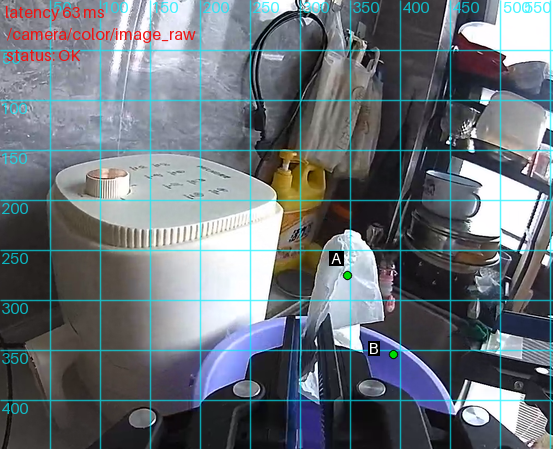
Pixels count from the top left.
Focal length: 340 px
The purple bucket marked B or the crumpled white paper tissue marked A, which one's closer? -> crumpled white paper tissue
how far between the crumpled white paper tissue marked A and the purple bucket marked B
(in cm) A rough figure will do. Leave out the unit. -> 18
